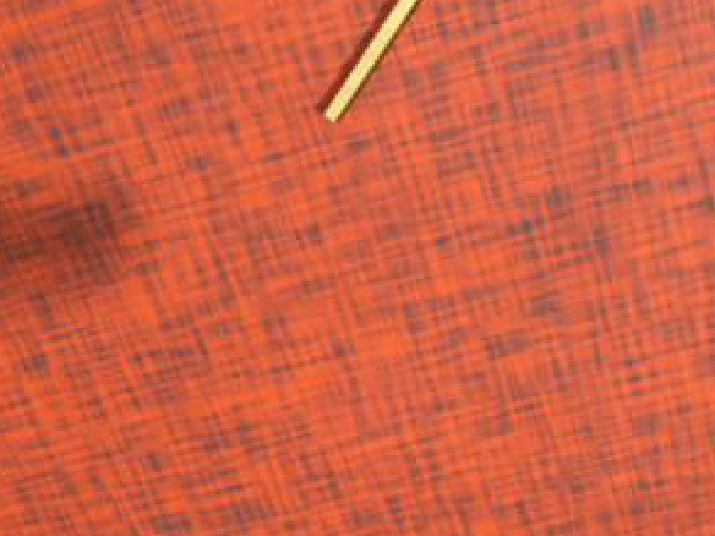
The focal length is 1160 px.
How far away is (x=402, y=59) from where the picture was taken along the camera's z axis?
1.046ft

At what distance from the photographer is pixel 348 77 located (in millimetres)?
315

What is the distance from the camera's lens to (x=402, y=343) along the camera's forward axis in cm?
34.9

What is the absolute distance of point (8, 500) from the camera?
1.236 feet

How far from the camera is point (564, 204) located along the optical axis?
13.03 inches

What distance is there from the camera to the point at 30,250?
345 millimetres

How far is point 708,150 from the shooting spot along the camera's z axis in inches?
12.72

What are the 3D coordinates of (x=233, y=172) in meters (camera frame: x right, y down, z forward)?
(-0.035, -0.027, 0.333)

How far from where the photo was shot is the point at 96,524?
1.242 feet

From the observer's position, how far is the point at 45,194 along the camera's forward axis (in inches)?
13.32
